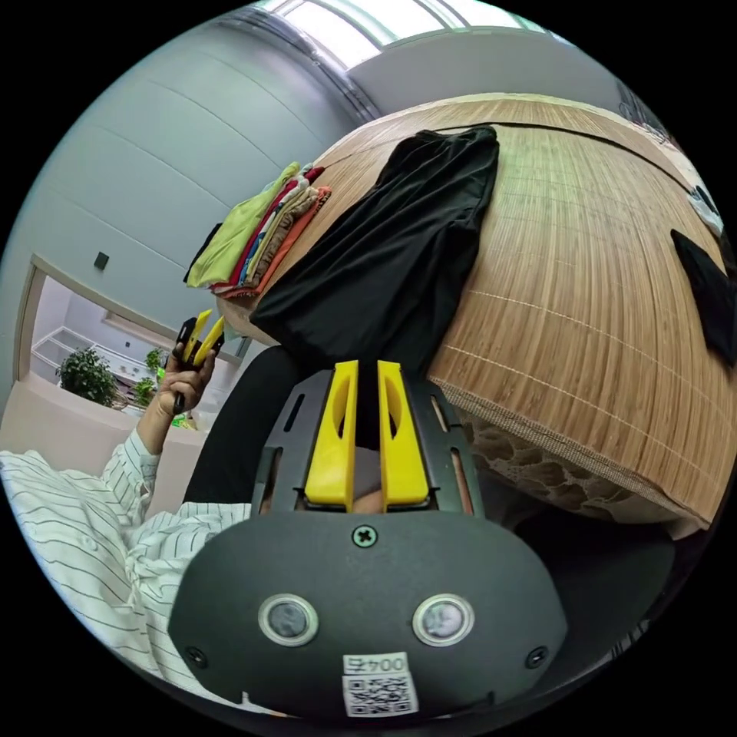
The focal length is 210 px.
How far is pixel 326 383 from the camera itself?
0.100 m

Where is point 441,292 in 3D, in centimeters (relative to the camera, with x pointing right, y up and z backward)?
(7.5, 8.9, -21.0)

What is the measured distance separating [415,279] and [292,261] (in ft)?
1.197

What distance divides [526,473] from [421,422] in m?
0.174

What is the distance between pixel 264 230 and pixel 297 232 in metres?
0.100

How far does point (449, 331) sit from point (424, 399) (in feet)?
0.452

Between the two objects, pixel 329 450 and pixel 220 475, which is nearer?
pixel 329 450

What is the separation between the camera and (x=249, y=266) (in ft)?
1.419

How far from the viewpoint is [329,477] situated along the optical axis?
64 millimetres

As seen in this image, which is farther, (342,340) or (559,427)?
(342,340)

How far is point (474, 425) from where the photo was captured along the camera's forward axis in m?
0.184

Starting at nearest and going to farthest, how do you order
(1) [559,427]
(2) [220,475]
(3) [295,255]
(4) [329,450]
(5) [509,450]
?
(4) [329,450] < (1) [559,427] < (5) [509,450] < (2) [220,475] < (3) [295,255]

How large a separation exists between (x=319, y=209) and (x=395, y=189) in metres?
0.311

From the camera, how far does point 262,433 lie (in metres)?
0.273

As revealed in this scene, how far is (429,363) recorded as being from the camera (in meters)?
0.204

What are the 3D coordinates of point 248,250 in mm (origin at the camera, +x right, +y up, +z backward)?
(-298, 305, -420)

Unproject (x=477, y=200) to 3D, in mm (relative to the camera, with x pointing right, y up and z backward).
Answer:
(153, 250, -222)

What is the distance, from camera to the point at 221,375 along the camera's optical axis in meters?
1.882

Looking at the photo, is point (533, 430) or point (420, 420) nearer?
point (420, 420)

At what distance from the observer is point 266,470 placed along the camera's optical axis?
6.5 centimetres

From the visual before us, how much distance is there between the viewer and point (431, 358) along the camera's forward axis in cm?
20.5

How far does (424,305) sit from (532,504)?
26.10 inches

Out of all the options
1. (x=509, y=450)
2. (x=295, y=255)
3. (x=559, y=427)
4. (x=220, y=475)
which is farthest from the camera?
(x=295, y=255)
